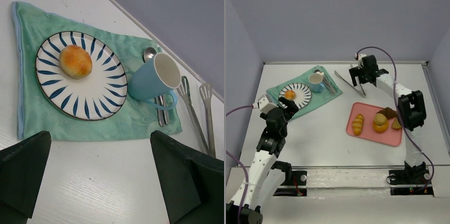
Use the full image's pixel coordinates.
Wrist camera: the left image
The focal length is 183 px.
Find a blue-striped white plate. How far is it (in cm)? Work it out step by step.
Position in the image: (96, 98)
Edge pixels: (40, 45), (121, 106)
Span in pixels = √((121 − 40)² + (106 − 45)²) = 101 px
True span ≈ 19.9 cm
Distance from the camera = focal length × true span ÷ span in pixels = 183 × 19.9 ÷ 101 = 36.1 cm
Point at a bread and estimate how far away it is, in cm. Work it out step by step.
Position in the image: (75, 61)
Edge pixels: (65, 47), (85, 76)
Span in pixels = √((85 − 65)² + (76 − 47)²) = 35 px
True span ≈ 6.3 cm
Distance from the camera = focal length × true span ÷ span in pixels = 183 × 6.3 ÷ 35 = 32.9 cm
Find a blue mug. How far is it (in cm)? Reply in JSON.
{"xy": [148, 81], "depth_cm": 37.6}
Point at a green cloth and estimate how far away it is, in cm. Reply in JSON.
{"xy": [32, 116], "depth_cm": 29.2}
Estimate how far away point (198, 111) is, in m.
0.57
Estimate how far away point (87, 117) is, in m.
0.35
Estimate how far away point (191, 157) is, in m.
0.09
